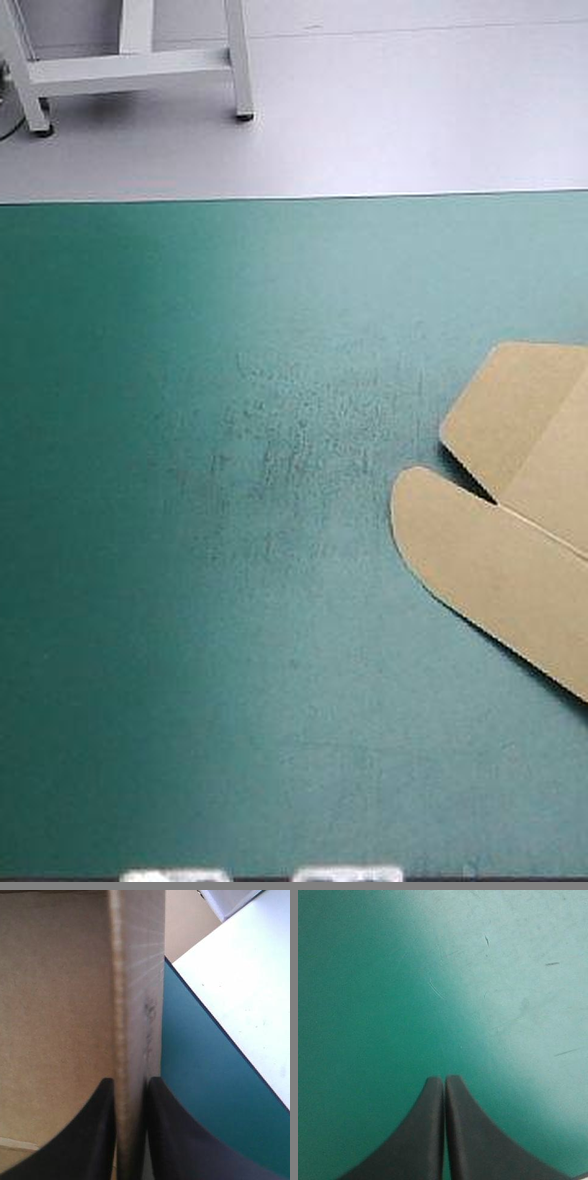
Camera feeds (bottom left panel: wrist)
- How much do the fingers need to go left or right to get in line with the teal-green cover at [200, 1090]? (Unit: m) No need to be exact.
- Right by 0.06m
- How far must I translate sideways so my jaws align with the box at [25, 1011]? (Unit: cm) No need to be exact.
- Left by 6cm
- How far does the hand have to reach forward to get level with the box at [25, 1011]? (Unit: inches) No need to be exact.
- About 3in
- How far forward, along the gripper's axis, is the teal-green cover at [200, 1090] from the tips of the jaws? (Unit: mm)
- About 110mm
